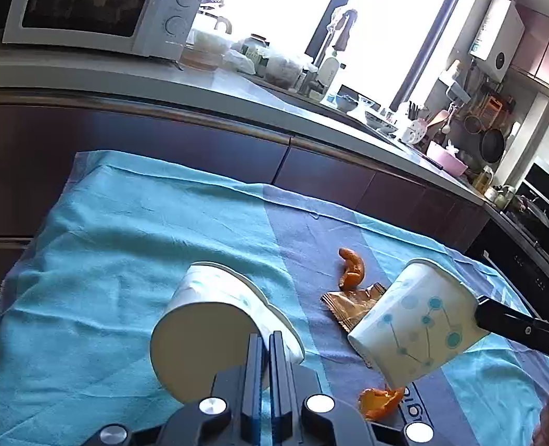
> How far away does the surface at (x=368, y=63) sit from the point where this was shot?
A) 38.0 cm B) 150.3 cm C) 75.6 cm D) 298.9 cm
B) 150.3 cm
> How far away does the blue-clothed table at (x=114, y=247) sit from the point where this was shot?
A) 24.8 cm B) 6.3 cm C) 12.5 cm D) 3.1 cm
A) 24.8 cm
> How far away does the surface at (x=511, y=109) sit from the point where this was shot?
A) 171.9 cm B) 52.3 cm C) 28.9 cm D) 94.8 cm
A) 171.9 cm
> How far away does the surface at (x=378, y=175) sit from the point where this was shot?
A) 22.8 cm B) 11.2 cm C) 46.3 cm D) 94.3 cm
D) 94.3 cm
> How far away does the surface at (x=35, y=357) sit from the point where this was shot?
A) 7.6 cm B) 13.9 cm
B) 13.9 cm
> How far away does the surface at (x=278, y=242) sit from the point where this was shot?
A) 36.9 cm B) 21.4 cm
A) 36.9 cm
